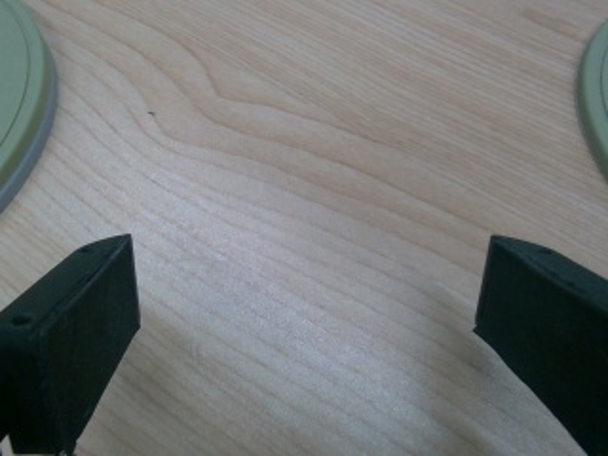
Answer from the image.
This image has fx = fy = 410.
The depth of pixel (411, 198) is 5.1 in.
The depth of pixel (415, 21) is 6.6 in.
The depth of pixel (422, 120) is 5.7 in.
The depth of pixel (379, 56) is 6.3 in.
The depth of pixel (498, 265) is 3.4 in.
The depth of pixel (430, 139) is 5.6 in.
